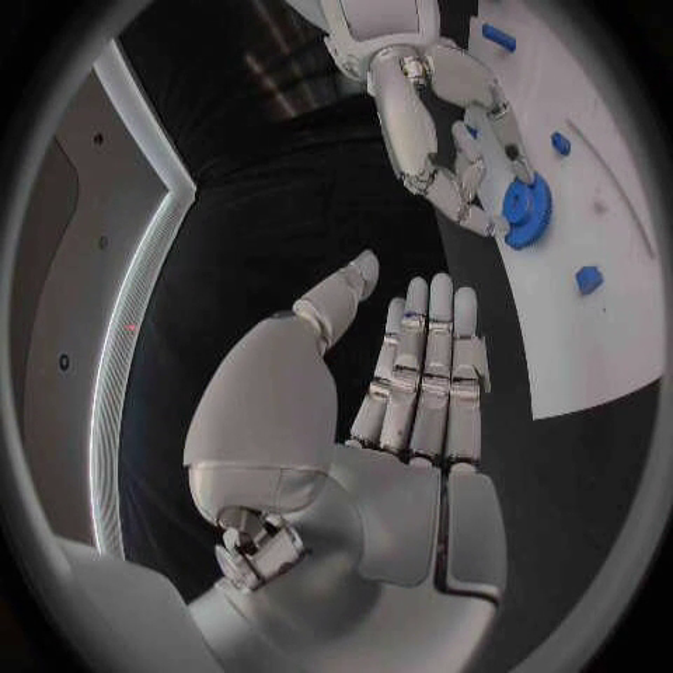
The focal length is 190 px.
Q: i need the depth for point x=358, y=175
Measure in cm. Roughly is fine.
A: About 107 cm.
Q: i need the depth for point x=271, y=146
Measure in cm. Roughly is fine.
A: About 123 cm.
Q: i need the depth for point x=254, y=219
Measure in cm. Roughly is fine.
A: About 103 cm.
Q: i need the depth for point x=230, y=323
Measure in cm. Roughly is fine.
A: About 80 cm.
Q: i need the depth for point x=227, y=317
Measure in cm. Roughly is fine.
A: About 81 cm.
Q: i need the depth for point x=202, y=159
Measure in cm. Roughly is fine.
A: About 113 cm.
